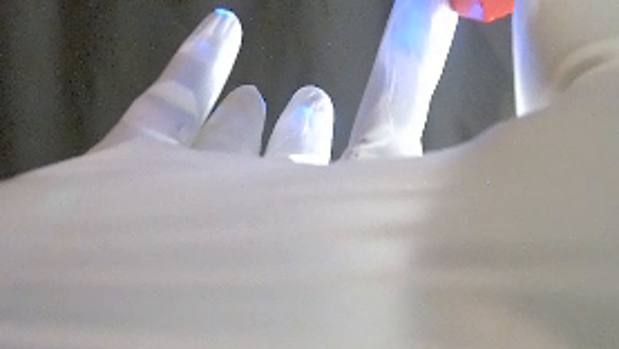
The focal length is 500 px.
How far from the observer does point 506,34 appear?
64.9cm

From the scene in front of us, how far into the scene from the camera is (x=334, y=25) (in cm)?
59.9

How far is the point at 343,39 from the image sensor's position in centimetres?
60.8

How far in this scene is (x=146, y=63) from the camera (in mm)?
578

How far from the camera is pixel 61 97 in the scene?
22.72 inches

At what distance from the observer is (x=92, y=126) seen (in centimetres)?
59.6

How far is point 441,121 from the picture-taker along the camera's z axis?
68.3cm

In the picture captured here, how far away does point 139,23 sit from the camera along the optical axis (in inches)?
22.00
